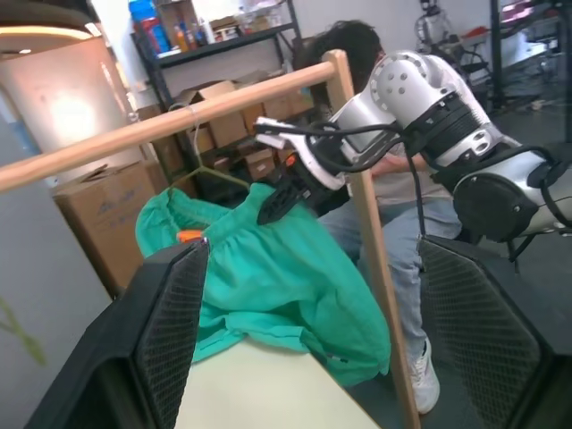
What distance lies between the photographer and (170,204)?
51.0 cm

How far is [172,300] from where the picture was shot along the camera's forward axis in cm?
7.4

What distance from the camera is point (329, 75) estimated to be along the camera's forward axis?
17.61 inches

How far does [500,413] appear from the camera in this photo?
2.73 inches

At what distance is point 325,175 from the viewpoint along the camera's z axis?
37.0 centimetres

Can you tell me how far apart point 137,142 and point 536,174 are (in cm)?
42.1

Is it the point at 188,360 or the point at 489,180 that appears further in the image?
the point at 489,180

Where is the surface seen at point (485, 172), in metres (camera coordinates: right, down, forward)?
(0.185, -0.041, 0.325)

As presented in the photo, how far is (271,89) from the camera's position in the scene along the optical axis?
16.97 inches

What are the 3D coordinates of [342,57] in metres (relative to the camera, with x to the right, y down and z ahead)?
(0.069, -0.196, 0.434)

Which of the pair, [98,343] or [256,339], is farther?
[256,339]

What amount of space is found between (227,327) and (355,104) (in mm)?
330

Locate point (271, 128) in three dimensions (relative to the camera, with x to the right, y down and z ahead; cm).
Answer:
(-1.7, -9.0, 36.3)

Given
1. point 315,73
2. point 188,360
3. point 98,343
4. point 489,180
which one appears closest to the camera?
point 98,343

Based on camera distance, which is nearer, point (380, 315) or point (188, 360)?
point (188, 360)

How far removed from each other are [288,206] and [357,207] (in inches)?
6.61

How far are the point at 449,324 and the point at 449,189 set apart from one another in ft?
0.991

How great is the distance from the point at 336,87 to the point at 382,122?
12.7 centimetres

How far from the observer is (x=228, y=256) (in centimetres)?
46.3

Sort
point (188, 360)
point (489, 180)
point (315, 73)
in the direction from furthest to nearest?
point (315, 73) > point (489, 180) > point (188, 360)

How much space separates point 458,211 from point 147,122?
1.189ft

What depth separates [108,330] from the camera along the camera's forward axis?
0.063m

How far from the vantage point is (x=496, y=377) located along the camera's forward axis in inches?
2.77
